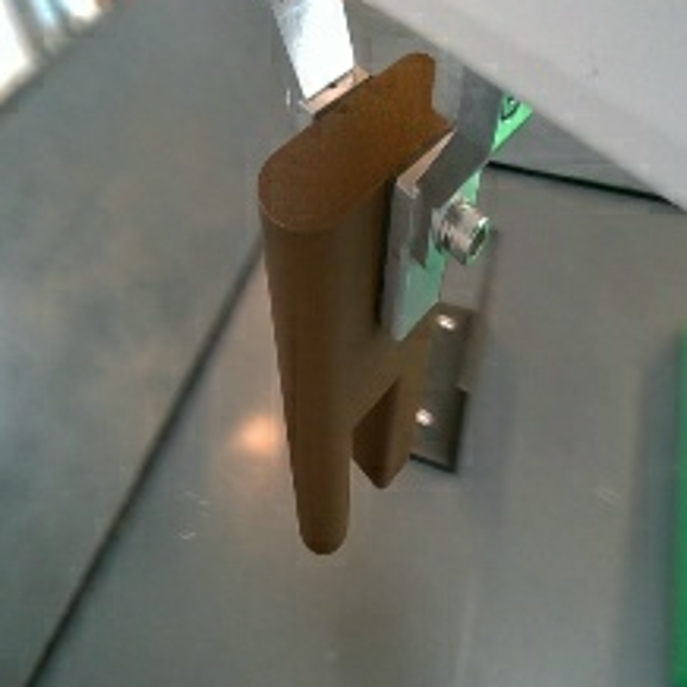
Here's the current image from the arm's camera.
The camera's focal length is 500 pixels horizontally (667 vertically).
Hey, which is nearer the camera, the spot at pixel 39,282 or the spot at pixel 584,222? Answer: the spot at pixel 39,282
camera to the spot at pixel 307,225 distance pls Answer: around 11.6cm
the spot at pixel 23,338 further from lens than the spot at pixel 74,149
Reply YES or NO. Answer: NO
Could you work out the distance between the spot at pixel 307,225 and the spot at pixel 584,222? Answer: around 44.3cm
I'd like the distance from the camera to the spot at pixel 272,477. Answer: around 36.7cm
